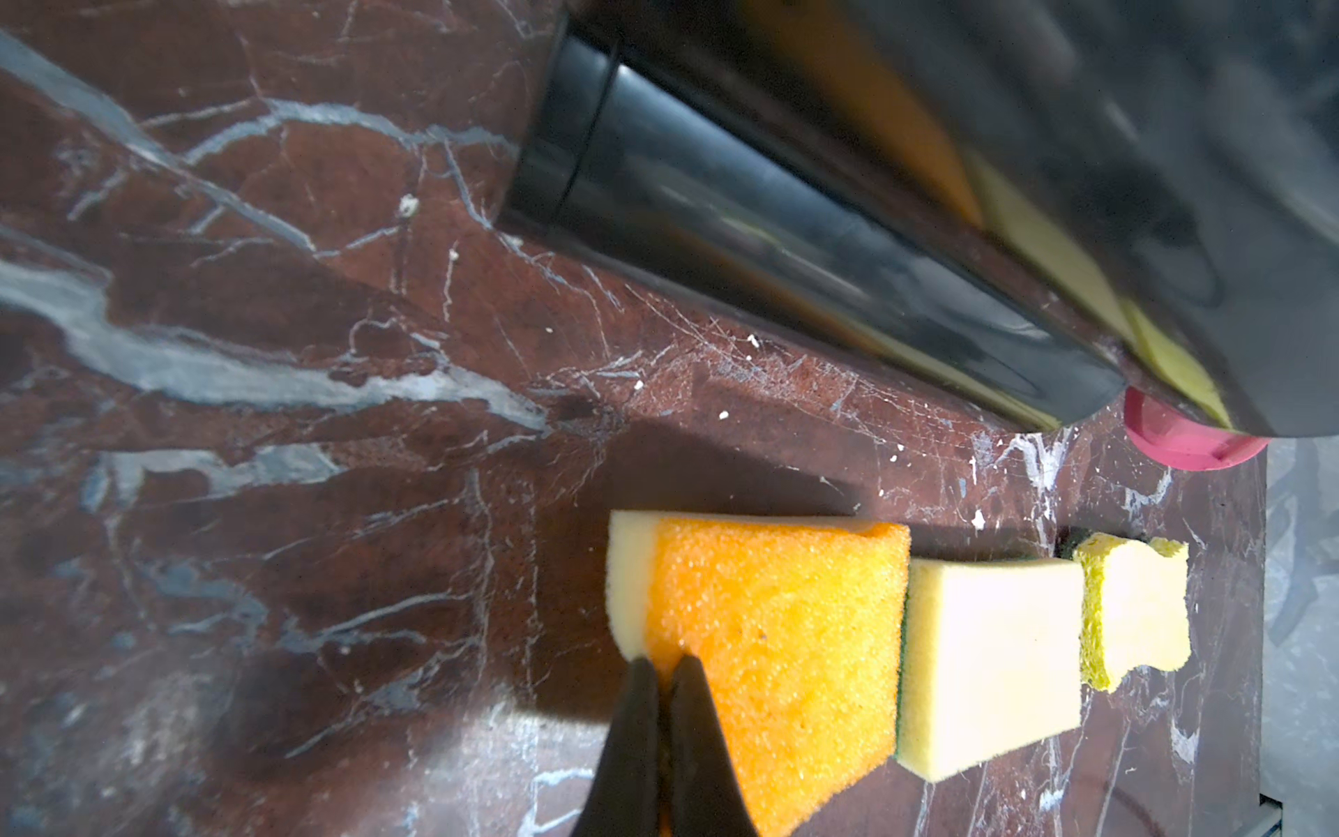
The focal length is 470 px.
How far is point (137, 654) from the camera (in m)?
0.085
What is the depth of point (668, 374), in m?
0.138
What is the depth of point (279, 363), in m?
0.095
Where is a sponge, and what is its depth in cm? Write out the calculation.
Position in the image: (1137, 620)
Edges: (1129, 540), (1132, 667)
Span in the image = √((1132 - 1129)² + (667 - 540)²) = 127 px
Real span ≈ 6.3 cm
Distance from the camera = focal length × real span / span in the image = 470 × 6.3 / 127 = 23.3 cm
